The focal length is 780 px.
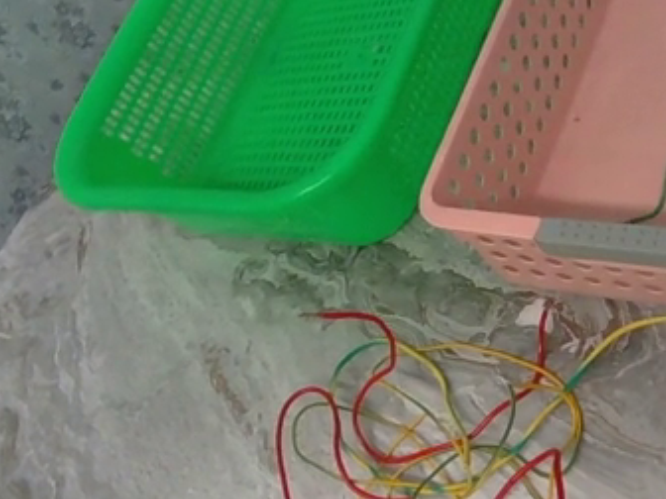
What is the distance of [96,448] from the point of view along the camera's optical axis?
1.704 feet

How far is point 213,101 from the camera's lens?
0.61m

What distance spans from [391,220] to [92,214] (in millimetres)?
321

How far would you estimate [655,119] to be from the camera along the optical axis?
1.333 feet

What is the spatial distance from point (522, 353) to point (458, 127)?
0.12 metres

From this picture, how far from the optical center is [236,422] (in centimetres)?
46.3

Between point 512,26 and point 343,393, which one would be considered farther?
point 343,393

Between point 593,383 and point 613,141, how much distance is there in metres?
0.14

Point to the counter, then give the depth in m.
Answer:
(56, 369), 0.589 m

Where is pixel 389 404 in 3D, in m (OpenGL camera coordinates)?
(0.030, -0.083, -0.408)

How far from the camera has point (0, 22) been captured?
77.7 cm

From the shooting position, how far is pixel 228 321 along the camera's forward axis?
513 mm

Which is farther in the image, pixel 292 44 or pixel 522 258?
pixel 292 44

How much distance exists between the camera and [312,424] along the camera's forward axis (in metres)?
0.43

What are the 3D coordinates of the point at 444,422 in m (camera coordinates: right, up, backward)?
(0.057, -0.088, -0.383)

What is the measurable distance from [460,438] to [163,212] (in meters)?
0.21

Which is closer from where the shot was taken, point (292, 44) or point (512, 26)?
point (512, 26)

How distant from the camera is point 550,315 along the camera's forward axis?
1.253 ft
